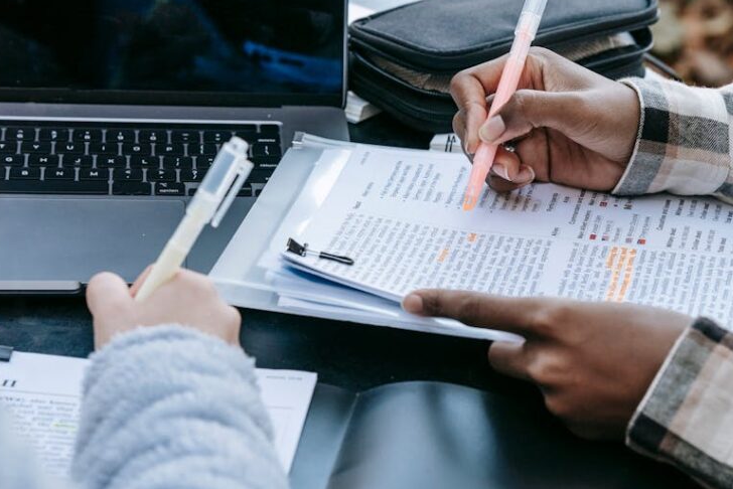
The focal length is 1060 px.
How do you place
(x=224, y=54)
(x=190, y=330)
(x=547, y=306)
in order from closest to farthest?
1. (x=190, y=330)
2. (x=547, y=306)
3. (x=224, y=54)

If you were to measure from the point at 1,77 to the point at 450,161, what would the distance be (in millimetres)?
403

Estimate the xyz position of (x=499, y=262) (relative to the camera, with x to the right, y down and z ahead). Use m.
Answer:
(0.09, 0.01, 0.74)

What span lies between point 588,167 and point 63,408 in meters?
0.43

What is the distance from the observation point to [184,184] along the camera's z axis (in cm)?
85

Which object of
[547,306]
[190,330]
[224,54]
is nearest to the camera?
[190,330]

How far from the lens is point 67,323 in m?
0.73

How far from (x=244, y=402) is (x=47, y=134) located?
47 cm

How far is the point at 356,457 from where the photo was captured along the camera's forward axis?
61 cm

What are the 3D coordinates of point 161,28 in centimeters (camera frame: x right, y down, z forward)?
(-18, -19, 91)

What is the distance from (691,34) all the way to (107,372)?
2.24 metres

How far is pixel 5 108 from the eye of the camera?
3.09ft

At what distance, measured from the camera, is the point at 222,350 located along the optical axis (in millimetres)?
539

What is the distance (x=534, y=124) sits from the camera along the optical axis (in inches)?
32.3

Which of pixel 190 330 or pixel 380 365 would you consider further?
pixel 380 365

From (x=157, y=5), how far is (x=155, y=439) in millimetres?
506

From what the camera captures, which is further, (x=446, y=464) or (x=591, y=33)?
(x=591, y=33)

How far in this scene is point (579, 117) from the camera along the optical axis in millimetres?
815

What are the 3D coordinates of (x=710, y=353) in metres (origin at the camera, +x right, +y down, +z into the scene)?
(0.20, 0.06, 0.61)

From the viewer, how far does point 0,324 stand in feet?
2.38

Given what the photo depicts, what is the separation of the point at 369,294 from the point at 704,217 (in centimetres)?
27

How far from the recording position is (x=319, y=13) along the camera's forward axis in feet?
2.96

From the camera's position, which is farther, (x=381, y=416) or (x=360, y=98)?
(x=360, y=98)
